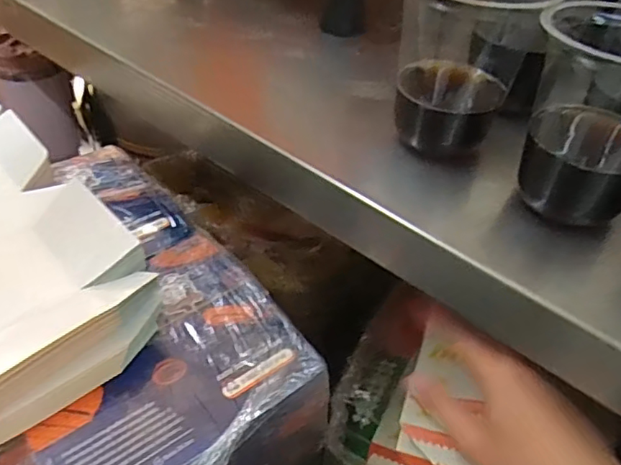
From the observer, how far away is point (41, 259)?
37.7 centimetres

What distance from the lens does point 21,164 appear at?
45.5 cm

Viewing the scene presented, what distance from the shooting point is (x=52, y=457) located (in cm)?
30.4

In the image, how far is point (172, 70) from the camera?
2.028ft

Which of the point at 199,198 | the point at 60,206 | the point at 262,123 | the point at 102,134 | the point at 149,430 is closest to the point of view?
the point at 149,430

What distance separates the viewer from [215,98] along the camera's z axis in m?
0.619

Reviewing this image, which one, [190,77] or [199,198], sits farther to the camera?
[199,198]

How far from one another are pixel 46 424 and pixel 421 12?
0.312m

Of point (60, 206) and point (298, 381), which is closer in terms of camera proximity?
point (298, 381)

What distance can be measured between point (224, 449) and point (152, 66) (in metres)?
0.429

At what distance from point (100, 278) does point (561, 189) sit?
274mm

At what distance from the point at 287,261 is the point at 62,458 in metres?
0.329

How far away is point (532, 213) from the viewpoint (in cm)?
32.4

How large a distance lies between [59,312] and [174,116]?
0.171 meters

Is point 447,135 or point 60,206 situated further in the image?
point 60,206

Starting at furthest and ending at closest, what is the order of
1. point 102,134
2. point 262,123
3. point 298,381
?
point 102,134, point 262,123, point 298,381

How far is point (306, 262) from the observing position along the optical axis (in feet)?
1.971

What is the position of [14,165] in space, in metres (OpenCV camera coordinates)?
(-0.235, -0.051, 0.455)

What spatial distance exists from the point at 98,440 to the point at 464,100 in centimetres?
28.9

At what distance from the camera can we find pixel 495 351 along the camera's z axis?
0.994 feet

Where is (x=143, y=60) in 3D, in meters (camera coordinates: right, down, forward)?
(-0.174, -0.177, 0.608)

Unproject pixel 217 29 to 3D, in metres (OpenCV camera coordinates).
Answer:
(-0.098, -0.213, 0.621)

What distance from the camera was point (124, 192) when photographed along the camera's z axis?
483 mm
